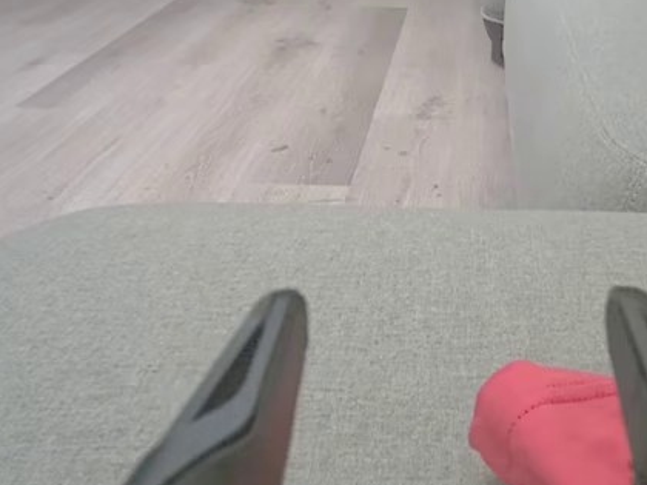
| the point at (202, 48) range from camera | 1.98 m |
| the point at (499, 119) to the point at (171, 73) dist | 0.77 m |
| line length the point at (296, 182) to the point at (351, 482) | 1.07 m |
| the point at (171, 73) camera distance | 1.81 m |
